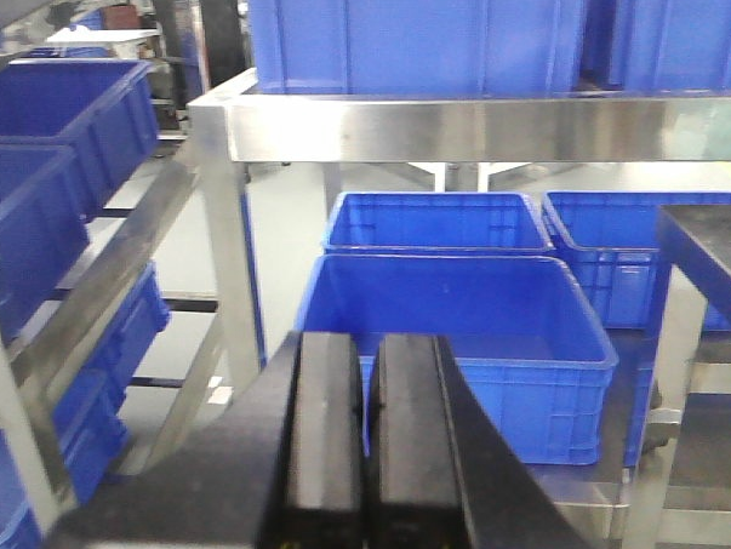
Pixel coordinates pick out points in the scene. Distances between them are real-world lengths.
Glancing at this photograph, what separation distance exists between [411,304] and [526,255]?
0.704 ft

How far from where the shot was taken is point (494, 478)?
75mm

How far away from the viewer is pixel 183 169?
111.5cm

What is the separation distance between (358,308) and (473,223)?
0.382 meters

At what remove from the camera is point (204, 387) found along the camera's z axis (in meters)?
1.245

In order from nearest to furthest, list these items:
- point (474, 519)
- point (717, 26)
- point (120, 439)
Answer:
1. point (474, 519)
2. point (717, 26)
3. point (120, 439)

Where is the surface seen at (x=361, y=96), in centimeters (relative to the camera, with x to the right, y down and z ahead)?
(-0.4, -17.9, 59.0)

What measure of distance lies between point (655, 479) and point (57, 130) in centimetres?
127.0

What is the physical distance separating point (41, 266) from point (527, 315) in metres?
0.773

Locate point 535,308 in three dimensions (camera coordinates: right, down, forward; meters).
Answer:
(0.291, 0.058, 1.043)

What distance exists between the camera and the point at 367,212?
1.315 meters

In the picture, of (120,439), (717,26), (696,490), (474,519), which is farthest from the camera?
(120,439)

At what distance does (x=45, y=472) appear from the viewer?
790mm

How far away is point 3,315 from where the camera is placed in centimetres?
65.0

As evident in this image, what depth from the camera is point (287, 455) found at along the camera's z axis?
82mm

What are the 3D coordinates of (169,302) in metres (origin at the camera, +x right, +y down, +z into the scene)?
(-0.476, 0.067, 1.438)

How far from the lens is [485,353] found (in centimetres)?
101.9

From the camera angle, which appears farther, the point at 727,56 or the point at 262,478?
the point at 727,56

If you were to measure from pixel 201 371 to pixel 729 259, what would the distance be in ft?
3.227

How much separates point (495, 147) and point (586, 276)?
1.826 ft

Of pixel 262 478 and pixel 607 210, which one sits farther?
pixel 607 210

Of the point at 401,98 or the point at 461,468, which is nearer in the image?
the point at 461,468

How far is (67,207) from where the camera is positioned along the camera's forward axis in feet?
2.962
